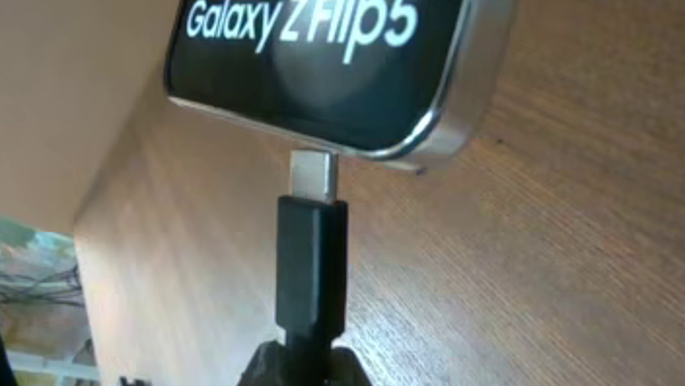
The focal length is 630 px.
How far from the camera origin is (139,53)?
2.400ft

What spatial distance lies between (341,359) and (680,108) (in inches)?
8.99

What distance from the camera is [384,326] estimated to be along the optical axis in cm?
34.5

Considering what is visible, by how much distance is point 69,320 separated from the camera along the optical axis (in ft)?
7.63

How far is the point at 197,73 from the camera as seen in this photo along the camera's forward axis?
102mm

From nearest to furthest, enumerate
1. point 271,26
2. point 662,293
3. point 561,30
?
1. point 271,26
2. point 662,293
3. point 561,30

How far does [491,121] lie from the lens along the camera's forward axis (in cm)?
33.3

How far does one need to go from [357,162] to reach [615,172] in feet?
0.56

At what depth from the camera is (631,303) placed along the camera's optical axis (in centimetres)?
25.3

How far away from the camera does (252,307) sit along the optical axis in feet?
1.45

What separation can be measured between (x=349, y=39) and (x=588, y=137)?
24.1cm

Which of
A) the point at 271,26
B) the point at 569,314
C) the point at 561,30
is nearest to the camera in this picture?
the point at 271,26

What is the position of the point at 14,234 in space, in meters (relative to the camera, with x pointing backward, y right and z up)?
(-2.326, -1.227, -0.156)

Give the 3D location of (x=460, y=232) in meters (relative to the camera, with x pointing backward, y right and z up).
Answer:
(-0.326, 0.059, -0.020)

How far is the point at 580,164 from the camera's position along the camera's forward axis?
0.29 meters

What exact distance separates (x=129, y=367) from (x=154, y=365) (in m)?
0.05

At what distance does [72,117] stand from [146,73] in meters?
0.10

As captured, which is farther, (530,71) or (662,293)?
(530,71)

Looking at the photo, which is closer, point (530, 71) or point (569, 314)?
point (569, 314)

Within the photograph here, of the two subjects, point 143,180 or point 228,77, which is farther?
point 143,180

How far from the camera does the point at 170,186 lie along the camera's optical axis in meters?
0.61

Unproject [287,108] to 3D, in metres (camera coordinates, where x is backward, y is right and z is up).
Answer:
(-0.081, -0.007, 0.011)

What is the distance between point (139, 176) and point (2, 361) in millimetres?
1290
